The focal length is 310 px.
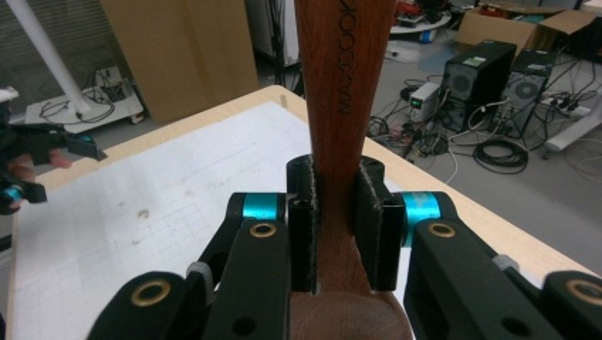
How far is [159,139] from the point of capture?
2.143ft

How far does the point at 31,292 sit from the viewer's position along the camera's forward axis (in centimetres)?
38.6

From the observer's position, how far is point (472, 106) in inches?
61.12

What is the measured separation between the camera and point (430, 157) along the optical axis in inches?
59.76

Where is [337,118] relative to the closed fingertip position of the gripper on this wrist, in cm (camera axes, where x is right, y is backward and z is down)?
(0.0, 3.6, -1.9)

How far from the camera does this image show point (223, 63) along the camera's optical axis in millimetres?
1903

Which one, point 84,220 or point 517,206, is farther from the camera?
point 517,206

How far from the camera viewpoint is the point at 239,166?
21.35 inches

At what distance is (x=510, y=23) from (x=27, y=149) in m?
2.621

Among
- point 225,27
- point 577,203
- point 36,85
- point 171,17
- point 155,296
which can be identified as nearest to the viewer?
point 155,296

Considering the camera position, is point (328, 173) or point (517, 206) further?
point (517, 206)

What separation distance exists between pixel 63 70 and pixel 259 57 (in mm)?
1321

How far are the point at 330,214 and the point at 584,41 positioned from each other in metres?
3.000

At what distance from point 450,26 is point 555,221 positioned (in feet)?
7.898

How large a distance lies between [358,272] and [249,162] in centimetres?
45.8

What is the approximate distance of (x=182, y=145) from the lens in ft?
2.005

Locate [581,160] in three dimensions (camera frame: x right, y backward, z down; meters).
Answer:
(1.288, -1.407, -0.040)

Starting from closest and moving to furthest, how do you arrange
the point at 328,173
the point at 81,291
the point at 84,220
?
the point at 328,173 < the point at 81,291 < the point at 84,220

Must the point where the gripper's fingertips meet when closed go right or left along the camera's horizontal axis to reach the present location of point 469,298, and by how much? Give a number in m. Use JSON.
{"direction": "right", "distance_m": 0.017}

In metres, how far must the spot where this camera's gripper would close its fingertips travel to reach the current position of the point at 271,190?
0.385

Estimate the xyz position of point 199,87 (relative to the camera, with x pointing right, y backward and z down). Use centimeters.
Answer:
(-63.0, -191.6, -51.4)

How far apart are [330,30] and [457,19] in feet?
11.284

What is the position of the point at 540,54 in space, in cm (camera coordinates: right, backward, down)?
(118.1, -151.1, -56.9)

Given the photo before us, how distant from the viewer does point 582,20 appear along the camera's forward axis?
197.4cm

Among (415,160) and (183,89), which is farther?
(183,89)

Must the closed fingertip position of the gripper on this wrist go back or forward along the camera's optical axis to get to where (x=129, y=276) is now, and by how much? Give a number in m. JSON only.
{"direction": "forward", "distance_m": 0.278}

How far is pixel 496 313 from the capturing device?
4.4 centimetres
